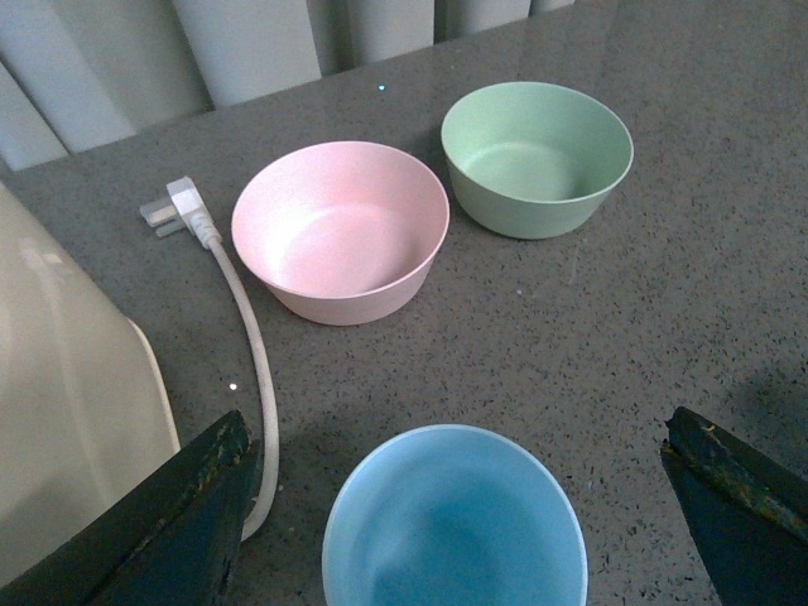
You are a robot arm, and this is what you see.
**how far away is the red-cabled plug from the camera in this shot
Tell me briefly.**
I can't see the red-cabled plug here.

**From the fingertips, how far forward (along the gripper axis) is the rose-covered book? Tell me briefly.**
I can't find the rose-covered book in this picture.

